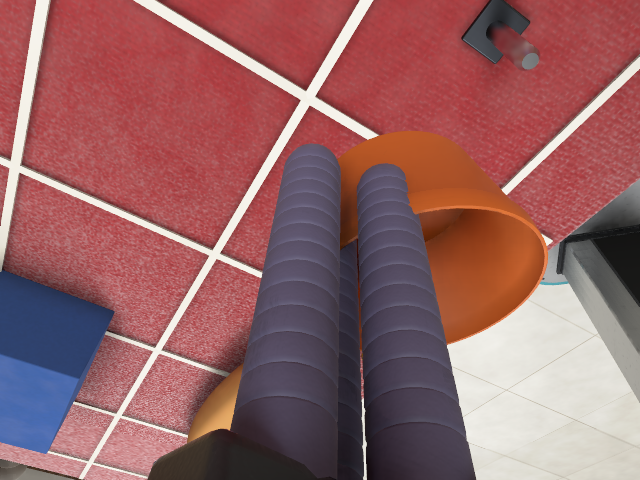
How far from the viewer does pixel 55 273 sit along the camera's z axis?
24.27 inches

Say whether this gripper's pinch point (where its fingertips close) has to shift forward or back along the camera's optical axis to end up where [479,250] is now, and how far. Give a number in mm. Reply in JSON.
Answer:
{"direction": "forward", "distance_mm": 30}

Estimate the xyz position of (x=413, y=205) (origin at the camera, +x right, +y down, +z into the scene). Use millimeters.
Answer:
(25, -9, 114)

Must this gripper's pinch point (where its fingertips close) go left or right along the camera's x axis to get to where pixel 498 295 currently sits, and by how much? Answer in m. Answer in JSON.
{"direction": "right", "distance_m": 0.059}

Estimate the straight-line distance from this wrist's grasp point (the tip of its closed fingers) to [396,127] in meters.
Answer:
0.346

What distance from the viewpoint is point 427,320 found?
8.3 cm

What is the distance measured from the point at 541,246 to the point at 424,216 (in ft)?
0.180

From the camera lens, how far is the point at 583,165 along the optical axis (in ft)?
1.582

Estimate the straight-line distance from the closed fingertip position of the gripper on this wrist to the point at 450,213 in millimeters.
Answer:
62

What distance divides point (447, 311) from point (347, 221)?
75 millimetres

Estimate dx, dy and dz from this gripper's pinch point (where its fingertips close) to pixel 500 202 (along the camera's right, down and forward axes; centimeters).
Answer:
(4.2, 0.8, -2.2)

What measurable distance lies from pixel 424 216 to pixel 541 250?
54 mm

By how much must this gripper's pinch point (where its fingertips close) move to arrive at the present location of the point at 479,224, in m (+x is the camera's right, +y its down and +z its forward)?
(0.056, 0.012, 0.030)

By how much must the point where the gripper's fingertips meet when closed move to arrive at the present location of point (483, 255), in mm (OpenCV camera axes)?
(56, 24, 28)

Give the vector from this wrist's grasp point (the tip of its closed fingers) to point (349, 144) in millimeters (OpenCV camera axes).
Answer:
(25, -87, 336)

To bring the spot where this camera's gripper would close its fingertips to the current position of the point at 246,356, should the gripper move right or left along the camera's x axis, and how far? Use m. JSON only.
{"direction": "left", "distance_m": 0.020}

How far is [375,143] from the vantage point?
14.5 cm

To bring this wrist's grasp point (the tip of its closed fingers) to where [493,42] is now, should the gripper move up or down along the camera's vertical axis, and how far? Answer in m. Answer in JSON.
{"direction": "up", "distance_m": 0.155}

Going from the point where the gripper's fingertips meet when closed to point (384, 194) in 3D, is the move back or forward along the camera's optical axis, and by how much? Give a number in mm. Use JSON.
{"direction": "back", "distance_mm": 25}

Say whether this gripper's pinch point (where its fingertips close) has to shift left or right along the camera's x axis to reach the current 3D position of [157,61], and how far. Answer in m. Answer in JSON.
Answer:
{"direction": "left", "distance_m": 0.168}
